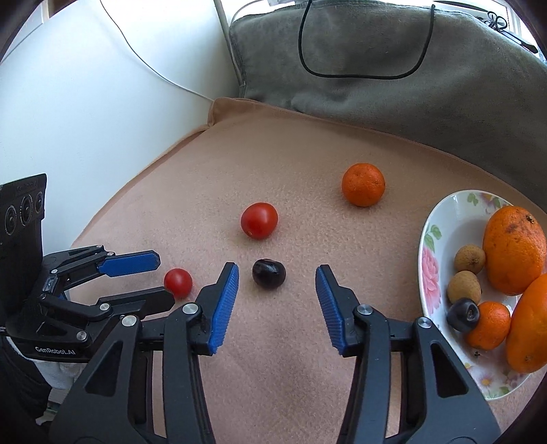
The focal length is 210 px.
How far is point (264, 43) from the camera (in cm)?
25.9
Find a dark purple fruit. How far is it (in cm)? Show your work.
Location: (268, 273)
Edges: (252, 269), (284, 279)
Span in pixels = √((284 - 252)² + (279 - 269)²) = 34 px
Actual span ≈ 2.4 cm
Depth = focal length · actual span / span in pixels = 210 · 2.4 / 34 = 14.8 cm
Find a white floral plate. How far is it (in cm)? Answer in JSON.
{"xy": [437, 247], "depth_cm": 11.8}
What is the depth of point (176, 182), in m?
0.274
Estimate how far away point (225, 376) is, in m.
0.108
